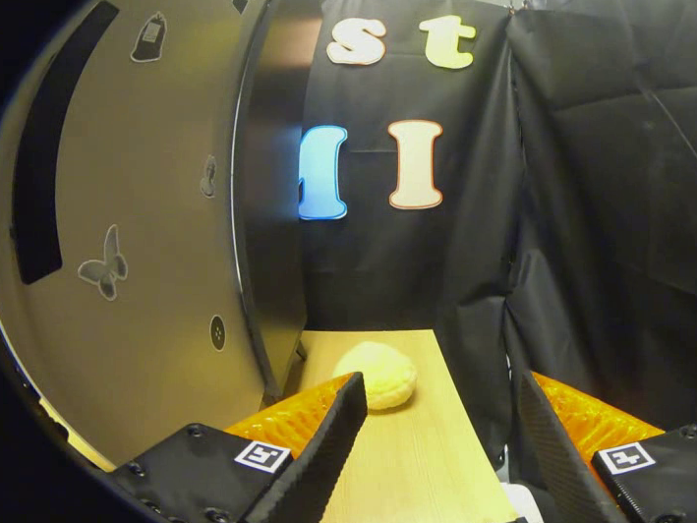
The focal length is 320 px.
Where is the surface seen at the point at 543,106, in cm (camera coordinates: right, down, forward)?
(48.3, -47.4, 60.6)

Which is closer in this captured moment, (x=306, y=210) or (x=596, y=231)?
(x=596, y=231)

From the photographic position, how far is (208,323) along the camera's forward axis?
31.2cm

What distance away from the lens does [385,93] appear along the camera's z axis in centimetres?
81.2

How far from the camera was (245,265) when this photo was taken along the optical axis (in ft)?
1.303

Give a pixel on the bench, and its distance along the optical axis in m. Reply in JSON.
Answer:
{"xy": [404, 474], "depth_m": 0.384}

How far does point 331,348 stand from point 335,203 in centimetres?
44.0

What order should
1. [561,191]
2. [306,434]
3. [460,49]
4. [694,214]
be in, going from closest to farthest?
[306,434] → [694,214] → [561,191] → [460,49]

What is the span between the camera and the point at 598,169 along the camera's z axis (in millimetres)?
447

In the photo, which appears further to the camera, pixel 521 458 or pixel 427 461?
pixel 521 458

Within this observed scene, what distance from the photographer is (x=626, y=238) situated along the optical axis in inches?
15.74

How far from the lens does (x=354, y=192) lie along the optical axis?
88.8 centimetres

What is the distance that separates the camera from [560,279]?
0.690 metres

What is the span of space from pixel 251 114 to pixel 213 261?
0.210 meters

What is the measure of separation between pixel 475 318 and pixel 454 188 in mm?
489

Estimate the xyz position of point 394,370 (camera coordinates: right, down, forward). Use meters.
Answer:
(0.076, 0.232, 0.551)

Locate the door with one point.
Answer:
(140, 259)

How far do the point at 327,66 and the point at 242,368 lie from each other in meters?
0.909

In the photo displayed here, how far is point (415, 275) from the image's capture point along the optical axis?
3.144 ft
